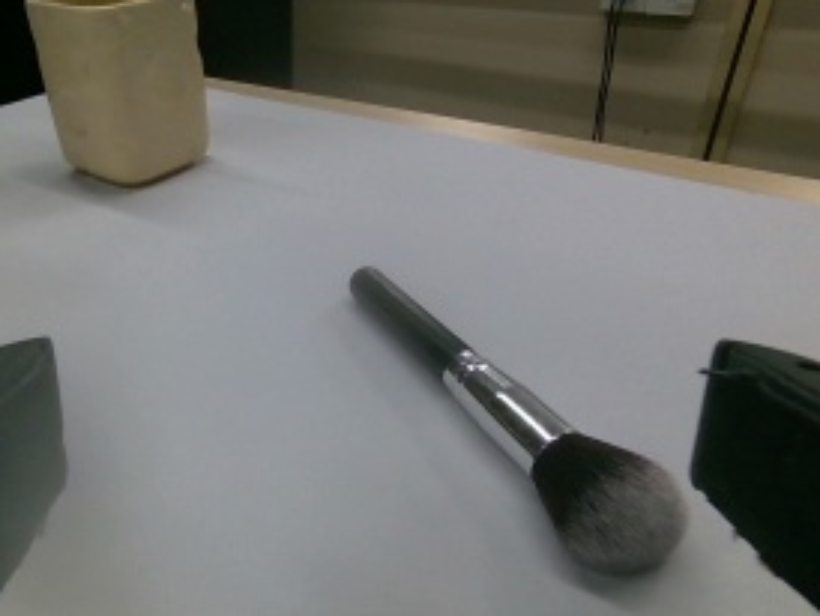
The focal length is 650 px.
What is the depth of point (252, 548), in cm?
18.5
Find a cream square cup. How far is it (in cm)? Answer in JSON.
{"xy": [112, 31], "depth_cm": 36.1}
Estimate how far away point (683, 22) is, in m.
1.24
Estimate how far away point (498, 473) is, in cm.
20.4
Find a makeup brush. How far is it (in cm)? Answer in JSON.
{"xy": [615, 503], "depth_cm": 16.5}
